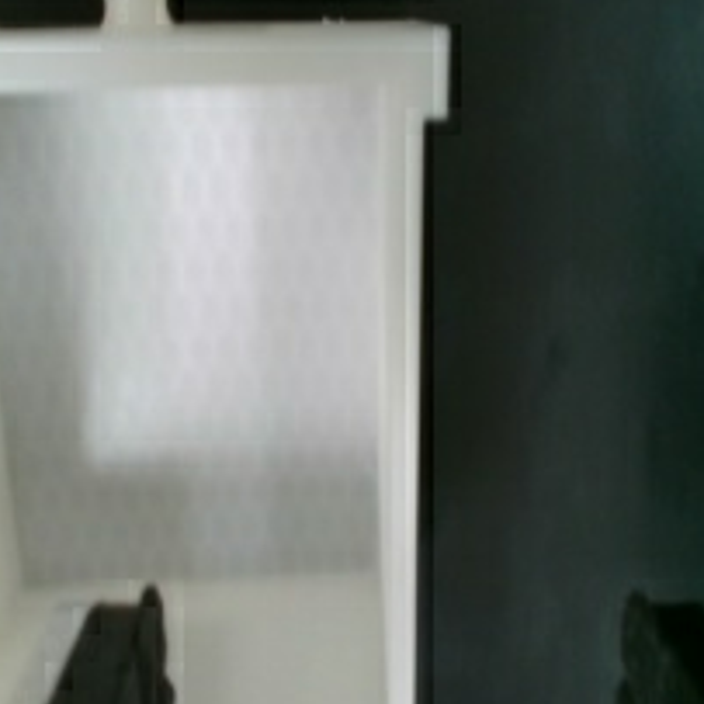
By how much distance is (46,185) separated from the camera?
0.130 meters

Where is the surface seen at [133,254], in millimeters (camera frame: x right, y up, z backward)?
(-53, 13, -133)

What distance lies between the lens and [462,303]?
0.456ft

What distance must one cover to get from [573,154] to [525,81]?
1.6cm

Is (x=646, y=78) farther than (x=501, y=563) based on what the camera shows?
No

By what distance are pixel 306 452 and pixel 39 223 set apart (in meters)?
0.071

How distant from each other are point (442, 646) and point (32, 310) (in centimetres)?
11.9

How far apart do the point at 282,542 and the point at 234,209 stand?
0.170 feet

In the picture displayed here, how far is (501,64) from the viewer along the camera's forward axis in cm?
12.9

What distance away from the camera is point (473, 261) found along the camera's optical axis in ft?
0.450

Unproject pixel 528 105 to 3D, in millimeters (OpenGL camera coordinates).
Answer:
(42, 33, -131)

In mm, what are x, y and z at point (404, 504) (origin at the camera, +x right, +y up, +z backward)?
(10, -16, -102)

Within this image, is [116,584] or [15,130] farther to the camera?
[116,584]

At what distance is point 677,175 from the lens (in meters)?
0.135

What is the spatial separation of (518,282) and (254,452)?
0.237ft

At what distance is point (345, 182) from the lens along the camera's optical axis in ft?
0.433

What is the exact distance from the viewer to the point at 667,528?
153 mm

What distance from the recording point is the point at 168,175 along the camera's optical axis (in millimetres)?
130

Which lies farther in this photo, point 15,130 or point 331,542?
point 331,542

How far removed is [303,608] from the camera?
14.1 centimetres

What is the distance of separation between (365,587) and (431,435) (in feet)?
0.095
